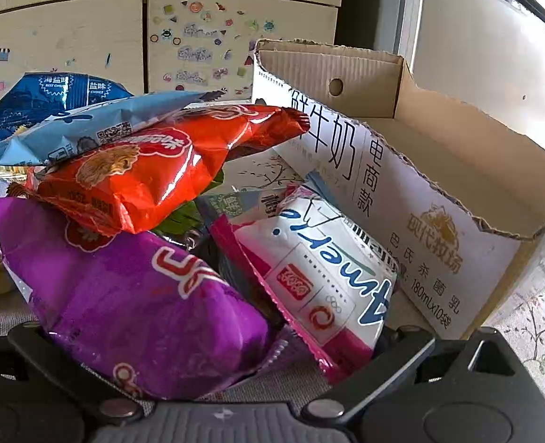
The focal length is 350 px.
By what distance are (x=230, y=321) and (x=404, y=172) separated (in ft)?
0.40

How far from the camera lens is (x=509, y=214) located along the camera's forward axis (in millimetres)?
248

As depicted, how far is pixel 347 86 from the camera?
35.7 centimetres

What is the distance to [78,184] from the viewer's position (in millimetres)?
78

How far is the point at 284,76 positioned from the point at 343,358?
0.29 meters

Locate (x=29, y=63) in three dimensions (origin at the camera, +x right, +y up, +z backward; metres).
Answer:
(-0.279, 0.191, -0.310)

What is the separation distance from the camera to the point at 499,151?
0.28 meters

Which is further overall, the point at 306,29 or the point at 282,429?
the point at 306,29

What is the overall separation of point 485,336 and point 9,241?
5.05 inches

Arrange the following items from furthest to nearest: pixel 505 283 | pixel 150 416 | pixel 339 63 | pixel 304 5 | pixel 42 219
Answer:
pixel 304 5, pixel 339 63, pixel 505 283, pixel 42 219, pixel 150 416

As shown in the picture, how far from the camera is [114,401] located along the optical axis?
0.05 meters

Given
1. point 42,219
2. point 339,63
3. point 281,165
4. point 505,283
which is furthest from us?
point 339,63

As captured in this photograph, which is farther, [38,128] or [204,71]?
[204,71]

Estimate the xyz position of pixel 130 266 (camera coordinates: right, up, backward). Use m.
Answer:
(-0.031, -0.010, -0.073)

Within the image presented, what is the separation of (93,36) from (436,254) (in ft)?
1.33

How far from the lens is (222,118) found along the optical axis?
110mm

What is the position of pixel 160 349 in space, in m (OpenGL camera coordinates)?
(-0.022, -0.026, -0.066)

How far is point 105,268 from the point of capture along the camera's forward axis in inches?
2.85

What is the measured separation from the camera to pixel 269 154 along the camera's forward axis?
299 millimetres

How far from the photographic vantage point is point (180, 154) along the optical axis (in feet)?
0.30

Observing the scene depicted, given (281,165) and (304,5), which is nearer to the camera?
(281,165)

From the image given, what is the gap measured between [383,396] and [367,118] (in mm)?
370

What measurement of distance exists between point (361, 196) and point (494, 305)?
9.7 centimetres
